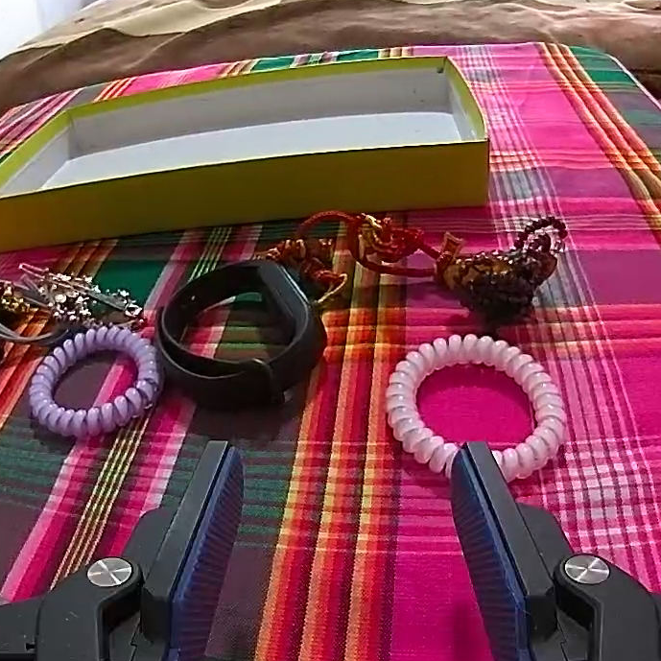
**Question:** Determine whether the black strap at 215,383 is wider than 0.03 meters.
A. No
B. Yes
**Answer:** B

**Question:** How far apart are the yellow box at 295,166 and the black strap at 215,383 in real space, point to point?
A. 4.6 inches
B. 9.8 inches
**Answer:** A

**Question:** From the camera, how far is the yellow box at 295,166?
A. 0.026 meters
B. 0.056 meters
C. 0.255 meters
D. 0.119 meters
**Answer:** C

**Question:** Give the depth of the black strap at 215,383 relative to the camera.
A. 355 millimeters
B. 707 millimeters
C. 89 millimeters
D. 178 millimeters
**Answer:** D

